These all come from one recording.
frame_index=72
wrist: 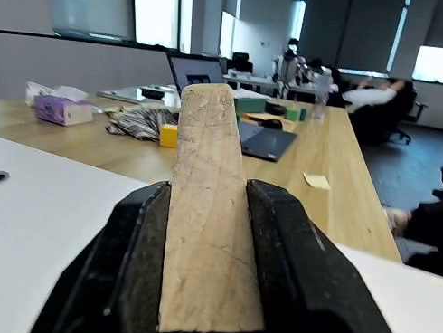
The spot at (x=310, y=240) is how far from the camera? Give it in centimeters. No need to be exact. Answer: 6 centimetres
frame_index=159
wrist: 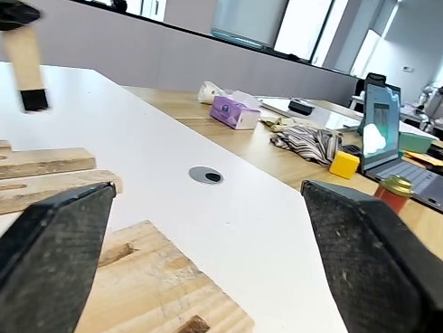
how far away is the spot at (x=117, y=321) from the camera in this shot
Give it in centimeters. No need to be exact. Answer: 17 centimetres
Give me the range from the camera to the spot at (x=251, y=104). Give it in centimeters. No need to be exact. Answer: 88 centimetres
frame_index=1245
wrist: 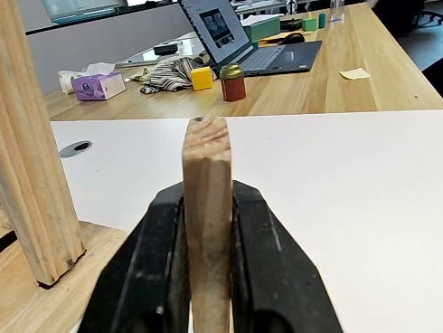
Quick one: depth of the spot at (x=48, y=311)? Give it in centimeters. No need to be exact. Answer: 19 centimetres
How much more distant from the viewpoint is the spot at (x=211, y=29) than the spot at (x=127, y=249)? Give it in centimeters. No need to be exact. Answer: 81 centimetres
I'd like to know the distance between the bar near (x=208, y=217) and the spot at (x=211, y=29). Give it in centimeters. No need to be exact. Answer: 91 centimetres
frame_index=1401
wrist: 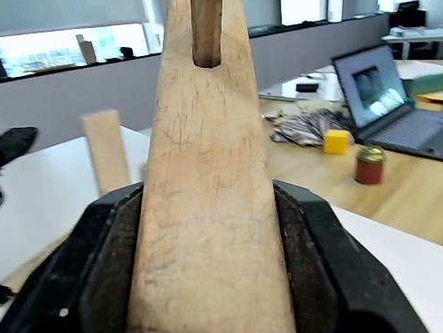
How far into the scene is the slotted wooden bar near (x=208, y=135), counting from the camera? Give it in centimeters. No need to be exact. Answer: 10 centimetres
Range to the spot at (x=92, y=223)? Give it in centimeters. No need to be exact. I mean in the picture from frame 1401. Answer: 6 centimetres
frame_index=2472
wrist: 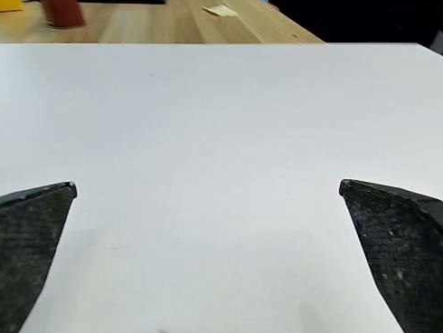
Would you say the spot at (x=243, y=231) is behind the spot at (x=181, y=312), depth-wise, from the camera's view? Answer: Yep
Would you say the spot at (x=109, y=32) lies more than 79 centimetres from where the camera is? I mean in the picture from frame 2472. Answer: Nope
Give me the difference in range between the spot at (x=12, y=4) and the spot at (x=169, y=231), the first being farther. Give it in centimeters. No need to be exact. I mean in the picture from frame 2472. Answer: 34 centimetres
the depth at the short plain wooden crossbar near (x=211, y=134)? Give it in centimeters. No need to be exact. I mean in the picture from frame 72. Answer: 13 centimetres
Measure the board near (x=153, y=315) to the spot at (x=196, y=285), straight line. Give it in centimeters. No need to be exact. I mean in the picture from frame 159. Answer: 5 centimetres
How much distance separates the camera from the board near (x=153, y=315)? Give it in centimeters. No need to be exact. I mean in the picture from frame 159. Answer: 18 centimetres
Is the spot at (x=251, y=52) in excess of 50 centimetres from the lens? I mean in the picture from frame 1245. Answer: Yep
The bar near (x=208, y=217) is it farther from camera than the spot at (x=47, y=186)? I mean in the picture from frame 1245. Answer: Nope
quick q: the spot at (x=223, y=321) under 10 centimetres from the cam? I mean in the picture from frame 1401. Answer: Yep
